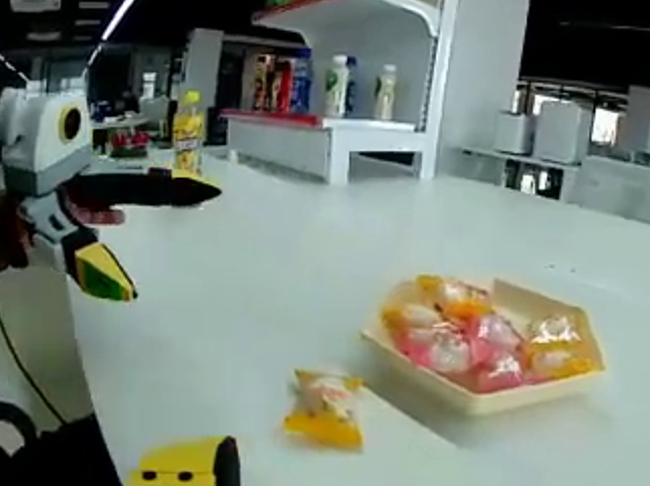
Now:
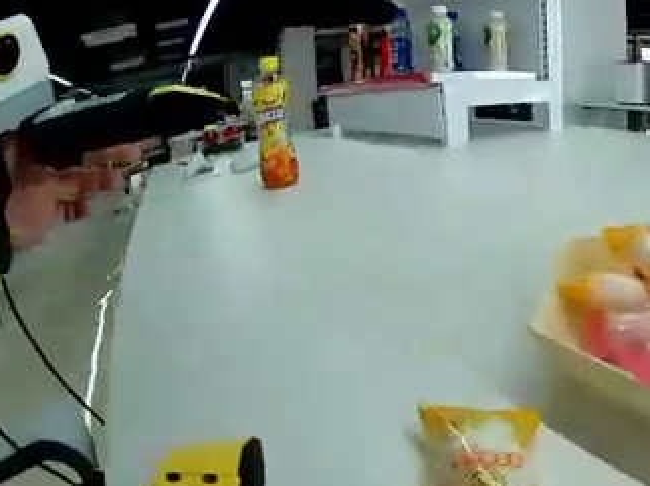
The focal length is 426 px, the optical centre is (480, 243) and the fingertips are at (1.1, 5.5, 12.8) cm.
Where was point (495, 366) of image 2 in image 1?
[342, 354]
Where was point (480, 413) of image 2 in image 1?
[329, 375]
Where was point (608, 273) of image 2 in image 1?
[416, 305]
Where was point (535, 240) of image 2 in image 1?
[381, 278]
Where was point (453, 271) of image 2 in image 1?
[320, 294]
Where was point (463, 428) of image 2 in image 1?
[318, 379]
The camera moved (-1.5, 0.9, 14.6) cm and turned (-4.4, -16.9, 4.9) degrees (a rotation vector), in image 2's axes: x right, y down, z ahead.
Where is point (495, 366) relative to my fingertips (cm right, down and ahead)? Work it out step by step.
Same point in image 1: (342, 354)
Lens distortion: too large to triangulate
Estimated depth: about 21.6 cm
Right of the camera: about 0.8 cm
Down from the camera: about 6.4 cm
Offset = (right, down, depth) - fingertips = (0.8, 6.4, 21.6) - (1.1, 5.5, 12.8) = (-0.3, 0.9, 8.8) cm
Between the fingers? no
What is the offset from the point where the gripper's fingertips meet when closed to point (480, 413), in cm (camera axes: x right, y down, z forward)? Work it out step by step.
Same point in image 1: (329, 375)
Lens distortion: too large to triangulate
Estimated depth: about 15.8 cm
Right of the camera: about 0.0 cm
Down from the camera: about 6.7 cm
Offset = (right, down, depth) - fingertips = (0.0, 6.7, 15.8) - (1.1, 5.5, 12.8) = (-1.1, 1.2, 3.0) cm
Between the fingers? no
